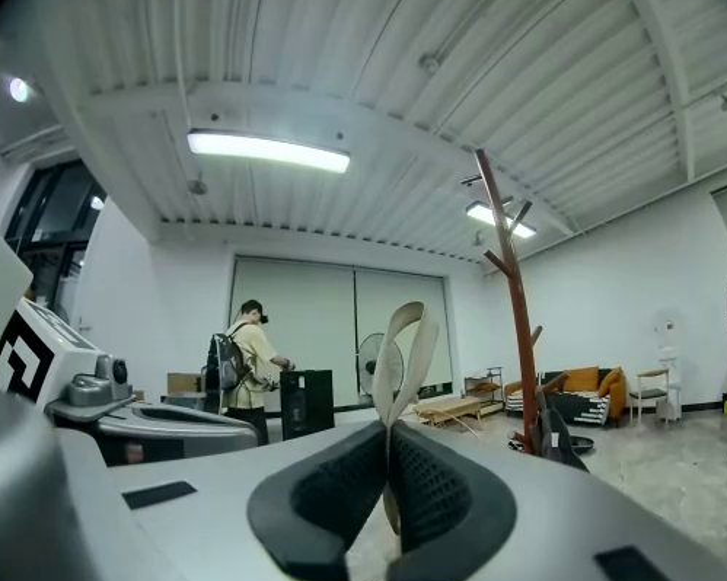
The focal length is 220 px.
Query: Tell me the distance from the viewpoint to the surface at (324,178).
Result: Maybe 2.64 meters.
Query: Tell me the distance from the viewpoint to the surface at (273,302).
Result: Maybe 3.60 meters.
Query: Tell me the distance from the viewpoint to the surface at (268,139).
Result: Maybe 1.64 meters.
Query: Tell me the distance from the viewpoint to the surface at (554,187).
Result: Maybe 2.39 meters.
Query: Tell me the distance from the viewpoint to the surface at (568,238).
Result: Maybe 3.12 meters.
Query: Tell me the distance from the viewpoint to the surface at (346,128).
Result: Maybe 1.98 meters.
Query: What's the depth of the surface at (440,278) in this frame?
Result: Roughly 4.88 meters from the viewpoint.
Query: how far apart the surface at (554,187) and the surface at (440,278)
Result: It's about 2.94 meters.
